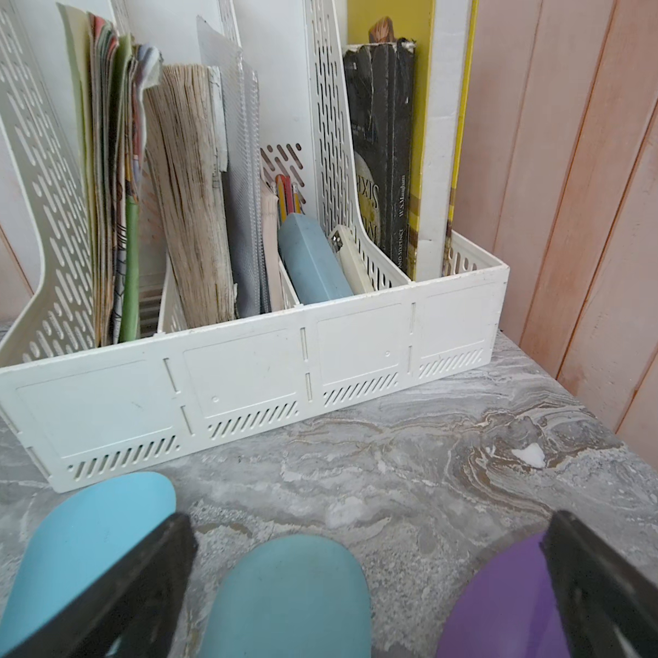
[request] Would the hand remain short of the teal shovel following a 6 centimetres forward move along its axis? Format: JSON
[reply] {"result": false}
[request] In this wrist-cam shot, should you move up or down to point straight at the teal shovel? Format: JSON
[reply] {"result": "down"}
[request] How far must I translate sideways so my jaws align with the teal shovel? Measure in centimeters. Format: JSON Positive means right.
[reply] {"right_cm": -4.6}
